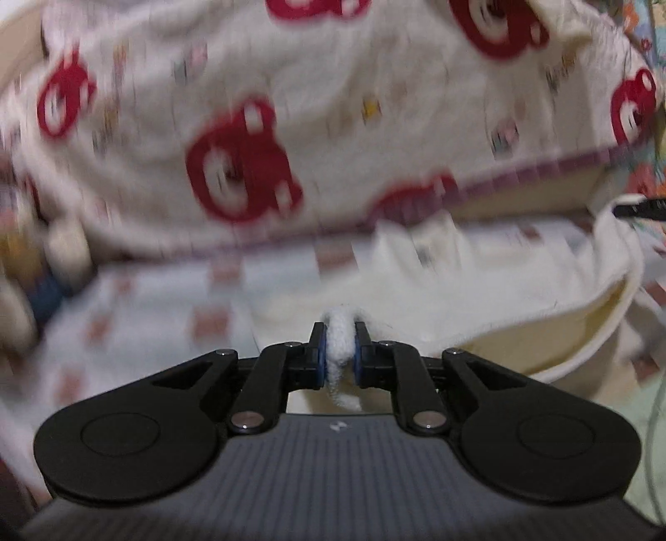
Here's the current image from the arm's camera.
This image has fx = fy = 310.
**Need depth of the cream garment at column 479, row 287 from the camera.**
Around 0.41 m

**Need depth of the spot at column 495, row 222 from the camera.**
Around 0.62 m

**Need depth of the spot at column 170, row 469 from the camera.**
Around 0.04 m

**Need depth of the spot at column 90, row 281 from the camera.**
Around 0.57 m

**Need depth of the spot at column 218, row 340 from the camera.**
Around 0.41 m

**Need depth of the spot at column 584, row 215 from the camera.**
Around 0.60 m

